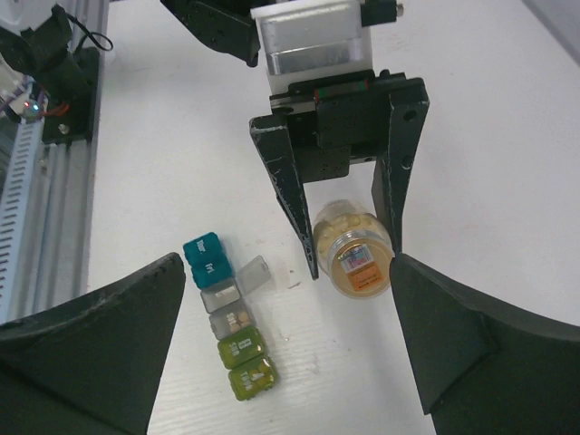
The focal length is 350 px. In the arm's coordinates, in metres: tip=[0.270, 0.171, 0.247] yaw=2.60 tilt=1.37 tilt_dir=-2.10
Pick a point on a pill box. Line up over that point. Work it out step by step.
Pill box: pixel (245, 344)
Where the gripper would land: (304, 344)
Error right in the picture: about -0.056 m
Error up in the picture: about -0.003 m
Picture right, in the arm's axes = (cos(yaw), sin(yaw)) = (cos(2.60), sin(2.60)) = (-0.857, 0.516)
Picture up, in the arm's axes = (-sin(yaw), cos(yaw)) = (-0.516, -0.857)
Move = error right * picture right + error up * picture up = -0.056 * (-0.857, 0.516) + (-0.003) * (-0.516, -0.857) = (0.050, -0.026) m
Target = tip + move = (0.270, 0.171) + (0.050, -0.026) = (0.320, 0.145) m
Length of the move = sqrt(0.050^2 + (-0.026)^2) = 0.056 m
Lined up to begin with (within 0.02 m)? 0.056 >= 0.02, so no
